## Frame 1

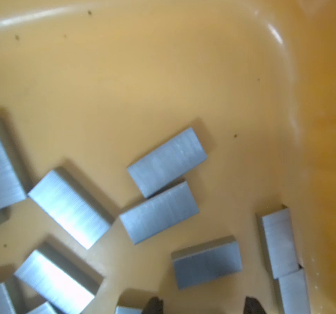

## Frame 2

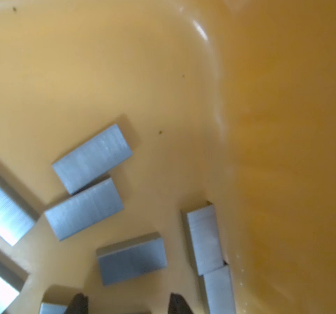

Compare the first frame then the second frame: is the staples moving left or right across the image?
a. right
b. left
b
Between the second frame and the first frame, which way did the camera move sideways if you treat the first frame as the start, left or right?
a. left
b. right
b
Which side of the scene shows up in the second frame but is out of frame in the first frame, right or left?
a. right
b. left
a
